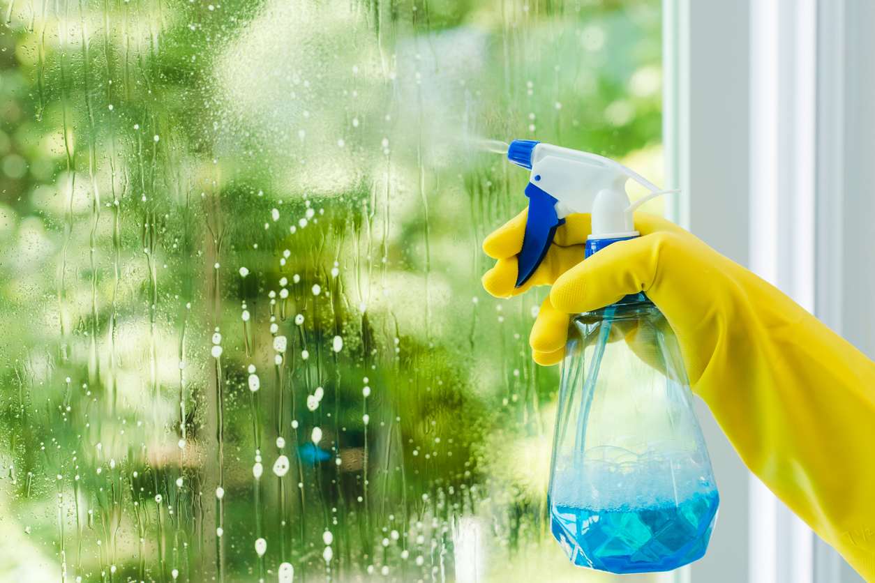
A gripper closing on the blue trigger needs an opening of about 16 millimeters.
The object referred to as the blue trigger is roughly 56 millimeters long.
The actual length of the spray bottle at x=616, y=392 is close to 228 millimeters.
